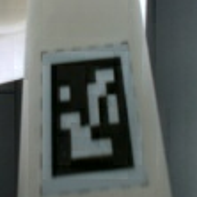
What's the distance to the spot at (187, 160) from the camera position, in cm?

27.1 centimeters

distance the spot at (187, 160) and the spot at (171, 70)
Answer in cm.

7.6 centimeters

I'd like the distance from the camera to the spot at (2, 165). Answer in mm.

249 millimeters

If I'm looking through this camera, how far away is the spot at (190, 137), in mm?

256 millimeters

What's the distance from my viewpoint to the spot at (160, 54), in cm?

20.8 centimeters

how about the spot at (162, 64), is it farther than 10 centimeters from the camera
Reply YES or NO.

YES

